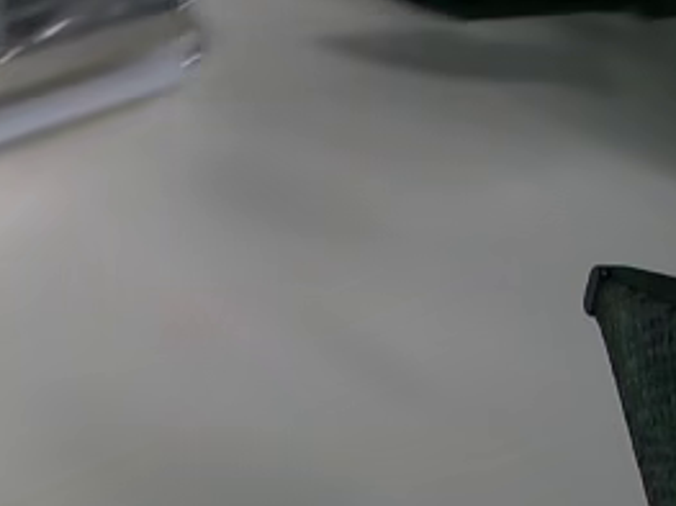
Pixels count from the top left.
How far away from the viewer does the point at x=530, y=83 sit (inches)? A rough figure will do.
approx. 12 in
What's the z-distance of the point at x=168, y=24 from the camera (inches)? A rough figure will do.
approx. 11 in
Okay, the point at x=299, y=288 versus the point at x=335, y=16: which one's closer to the camera?
the point at x=299, y=288
Is the camera closer to the point at x=579, y=44 than to the point at x=309, y=301? Return a boolean.
false
